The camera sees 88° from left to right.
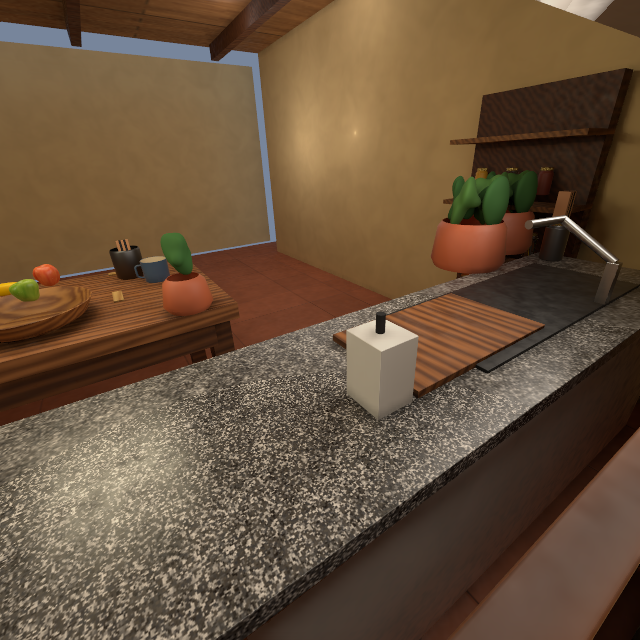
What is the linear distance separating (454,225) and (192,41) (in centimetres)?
466.4

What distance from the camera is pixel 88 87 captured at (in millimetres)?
4701

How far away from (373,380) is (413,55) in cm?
318.3

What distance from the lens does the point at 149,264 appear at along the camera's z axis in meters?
1.820

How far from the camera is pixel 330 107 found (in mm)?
3846

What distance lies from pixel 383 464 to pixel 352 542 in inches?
6.77

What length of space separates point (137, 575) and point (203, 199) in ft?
20.858

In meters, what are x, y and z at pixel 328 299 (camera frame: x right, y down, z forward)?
(0.101, -0.243, 3.916)

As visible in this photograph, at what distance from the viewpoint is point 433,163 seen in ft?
9.536

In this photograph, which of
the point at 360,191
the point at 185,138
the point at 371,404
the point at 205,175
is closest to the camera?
the point at 371,404

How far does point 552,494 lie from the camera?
149.6cm

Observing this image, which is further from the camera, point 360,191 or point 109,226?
point 109,226

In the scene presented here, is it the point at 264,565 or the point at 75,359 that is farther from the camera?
the point at 75,359

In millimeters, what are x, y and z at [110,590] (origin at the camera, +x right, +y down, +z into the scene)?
(-325, 420, 512)

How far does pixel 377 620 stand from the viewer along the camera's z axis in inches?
33.37

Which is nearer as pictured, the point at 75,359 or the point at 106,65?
the point at 75,359

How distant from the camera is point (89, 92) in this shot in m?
4.724

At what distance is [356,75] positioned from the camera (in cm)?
338.2

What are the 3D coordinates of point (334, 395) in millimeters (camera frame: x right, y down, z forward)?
(40, 209, 913)

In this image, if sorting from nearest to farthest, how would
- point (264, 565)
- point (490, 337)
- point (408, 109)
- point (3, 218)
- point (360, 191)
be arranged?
point (264, 565) < point (490, 337) < point (408, 109) < point (360, 191) < point (3, 218)

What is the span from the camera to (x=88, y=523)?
0.611 metres

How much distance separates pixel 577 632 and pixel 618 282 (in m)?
1.983

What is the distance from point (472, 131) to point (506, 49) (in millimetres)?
496
